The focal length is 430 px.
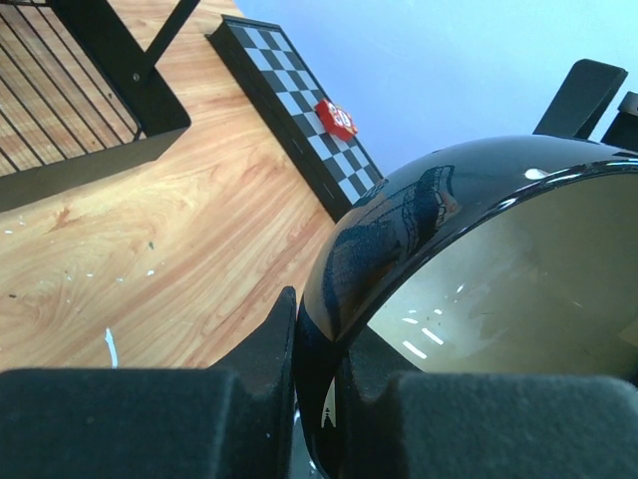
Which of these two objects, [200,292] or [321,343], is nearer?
[321,343]

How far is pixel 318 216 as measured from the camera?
0.57 metres

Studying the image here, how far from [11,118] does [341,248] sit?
0.32 meters

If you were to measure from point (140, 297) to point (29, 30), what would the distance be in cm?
24.8

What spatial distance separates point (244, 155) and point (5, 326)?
1.047 feet

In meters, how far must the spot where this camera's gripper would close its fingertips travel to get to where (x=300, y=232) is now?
0.37

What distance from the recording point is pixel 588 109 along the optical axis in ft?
0.62

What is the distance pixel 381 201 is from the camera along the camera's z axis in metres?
0.10

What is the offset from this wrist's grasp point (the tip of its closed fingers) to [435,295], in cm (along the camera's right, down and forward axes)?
(4.2, 0.0, 0.4)

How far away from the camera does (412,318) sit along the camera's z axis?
153mm

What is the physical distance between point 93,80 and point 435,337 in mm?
377

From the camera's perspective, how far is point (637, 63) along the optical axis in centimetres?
58.6

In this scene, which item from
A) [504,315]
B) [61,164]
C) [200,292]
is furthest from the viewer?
[200,292]

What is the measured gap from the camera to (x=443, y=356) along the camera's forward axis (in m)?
0.16

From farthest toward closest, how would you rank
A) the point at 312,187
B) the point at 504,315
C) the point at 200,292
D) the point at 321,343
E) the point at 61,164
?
the point at 312,187, the point at 200,292, the point at 61,164, the point at 504,315, the point at 321,343

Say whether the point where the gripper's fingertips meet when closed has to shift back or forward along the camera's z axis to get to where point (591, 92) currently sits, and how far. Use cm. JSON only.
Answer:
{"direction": "forward", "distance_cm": 4.2}

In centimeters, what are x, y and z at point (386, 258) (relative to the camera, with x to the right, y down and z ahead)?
(1.4, 0.4, 8.8)

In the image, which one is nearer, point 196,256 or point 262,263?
point 196,256

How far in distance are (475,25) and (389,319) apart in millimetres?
632

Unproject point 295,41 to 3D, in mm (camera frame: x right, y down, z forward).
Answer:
(-40, -336, 733)

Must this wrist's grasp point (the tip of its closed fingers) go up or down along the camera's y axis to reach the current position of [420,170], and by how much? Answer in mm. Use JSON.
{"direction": "up", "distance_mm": 37}

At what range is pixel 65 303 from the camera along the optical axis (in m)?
0.27

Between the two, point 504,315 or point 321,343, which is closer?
point 321,343

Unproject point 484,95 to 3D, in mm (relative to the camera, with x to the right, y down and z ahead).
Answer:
(258, -224, 668)

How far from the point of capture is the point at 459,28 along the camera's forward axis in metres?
0.65

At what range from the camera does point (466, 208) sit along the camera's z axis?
3.35 inches

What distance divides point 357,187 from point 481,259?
47.5cm
